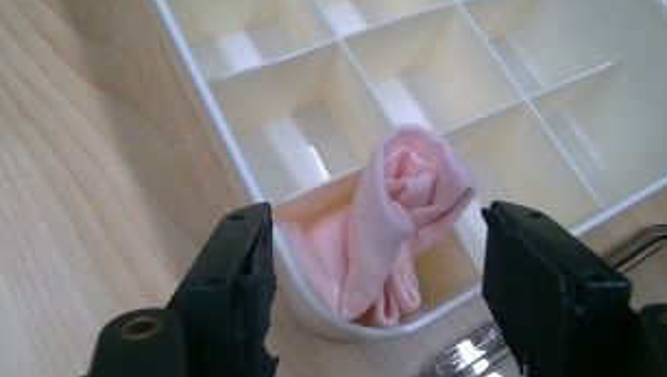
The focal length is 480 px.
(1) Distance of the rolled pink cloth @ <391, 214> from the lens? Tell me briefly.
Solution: Maybe 15.1 cm.
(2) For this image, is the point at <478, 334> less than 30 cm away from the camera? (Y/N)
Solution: Y
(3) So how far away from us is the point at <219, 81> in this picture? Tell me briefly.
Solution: It's 18.8 cm away.
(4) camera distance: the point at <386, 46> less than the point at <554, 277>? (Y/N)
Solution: N
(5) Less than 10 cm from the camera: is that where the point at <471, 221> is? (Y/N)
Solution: N
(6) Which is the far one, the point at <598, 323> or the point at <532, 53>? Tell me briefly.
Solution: Looks like the point at <532, 53>.
